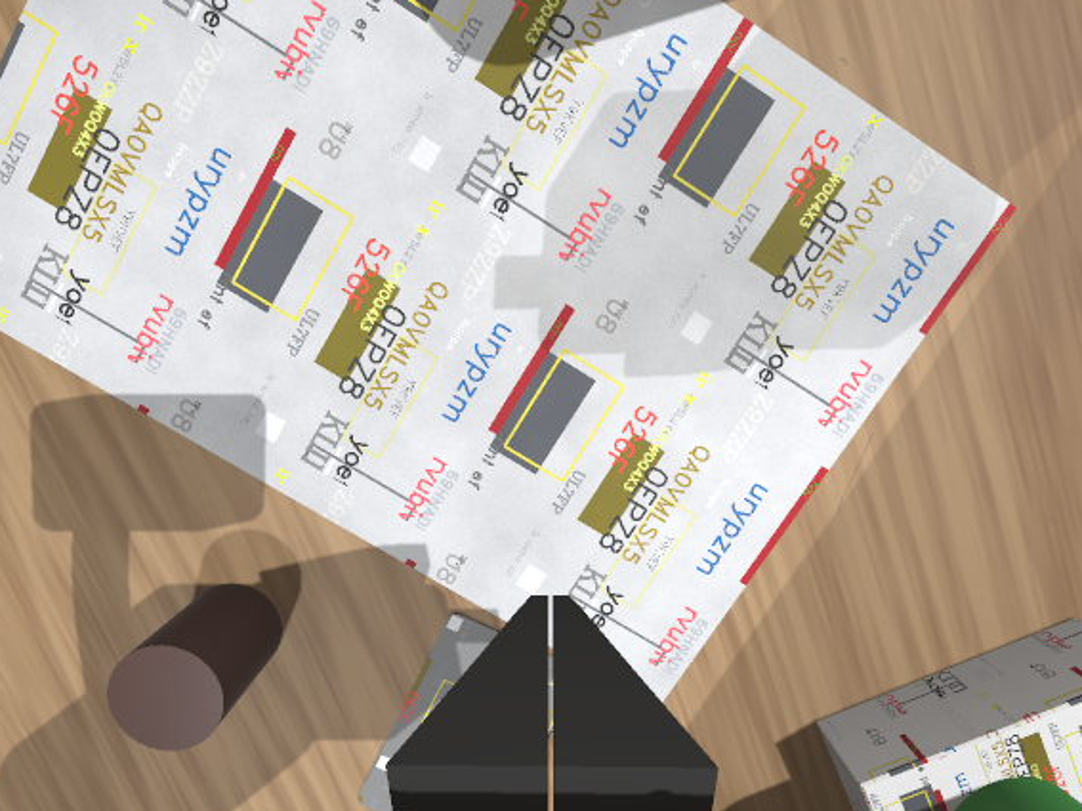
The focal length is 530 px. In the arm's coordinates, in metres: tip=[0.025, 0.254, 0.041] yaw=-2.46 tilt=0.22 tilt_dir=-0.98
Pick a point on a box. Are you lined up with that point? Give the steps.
Box: at (1000, 729)
Spot straight below the gripper: (545, 495)
Offset right in the picture ≈ 0.142 m
Offset up in the picture ≈ -0.068 m
Picture right, in the arm's axes = (cos(yaw), sin(yaw)) = (cos(-2.46), sin(-2.46)) = (-0.777, -0.630)
Picture up, in the arm's axes = (-sin(yaw), cos(yaw)) = (0.630, -0.777)
Move = offset right * picture right + offset up * picture up = 0.142 * (-0.777, -0.630) + (-0.068) * (0.630, -0.777) = (-0.153, -0.037) m
Target = tip + move = (0.025, 0.254) + (-0.153, -0.037) = (-0.128, 0.217) m
Length of the move = sqrt((-0.153)^2 + (-0.037)^2) = 0.157 m
Lined up (within 0.02 m)? 0.157 >= 0.02, so no
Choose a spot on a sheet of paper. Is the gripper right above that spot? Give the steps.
Sheet of paper: at (460, 247)
Spot straight below the gripper: (545, 495)
Offset right in the picture ≈ -0.028 m
Offset up in the picture ≈ 0.085 m
Picture right, in the arm's axes = (cos(yaw), sin(yaw)) = (cos(-2.46), sin(-2.46)) = (-0.777, -0.630)
Picture up, in the arm's axes = (-sin(yaw), cos(yaw)) = (0.630, -0.777)
Move = offset right * picture right + offset up * picture up = -0.028 * (-0.777, -0.630) + 0.085 * (0.630, -0.777) = (0.075, -0.048) m
Target = tip + move = (0.025, 0.254) + (0.075, -0.048) = (0.100, 0.206) m
Length of the move = sqrt(0.075^2 + (-0.048)^2) = 0.089 m
Lined up (within 0.02 m)? 0.089 >= 0.02, so no
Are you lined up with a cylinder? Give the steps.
Cylinder: at (195, 668)
Spot straight below the gripper: (545, 495)
Offset right in the picture ≈ -0.103 m
Offset up in the picture ≈ -0.039 m
Picture right, in the arm's axes = (cos(yaw), sin(yaw)) = (cos(-2.46), sin(-2.46)) = (-0.777, -0.630)
Picture up, in the arm's axes = (-sin(yaw), cos(yaw)) = (0.630, -0.777)
Move = offset right * picture right + offset up * picture up = -0.103 * (-0.777, -0.630) + (-0.039) * (0.630, -0.777) = (0.055, 0.095) m
Target = tip + move = (0.025, 0.254) + (0.055, 0.095) = (0.080, 0.349) m
Length of the move = sqrt(0.055^2 + 0.095^2) = 0.110 m
Lined up (within 0.02 m)? 0.110 >= 0.02, so no
